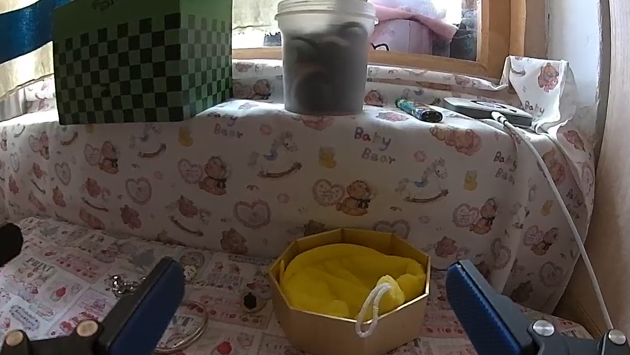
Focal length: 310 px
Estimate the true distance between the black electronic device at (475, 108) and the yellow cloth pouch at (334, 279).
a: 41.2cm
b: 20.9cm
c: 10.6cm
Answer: b
